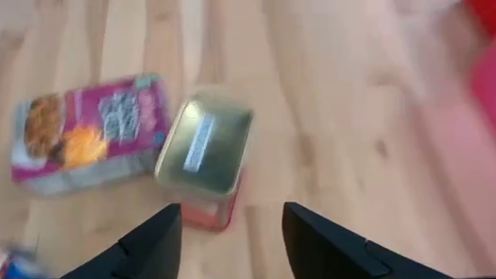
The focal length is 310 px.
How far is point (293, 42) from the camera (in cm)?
33.0
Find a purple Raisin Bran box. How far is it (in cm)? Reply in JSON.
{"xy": [91, 130], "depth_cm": 23.7}
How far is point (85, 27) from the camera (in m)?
0.348
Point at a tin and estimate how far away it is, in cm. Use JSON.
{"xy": [202, 157], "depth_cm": 18.4}
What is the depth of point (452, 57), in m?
0.314
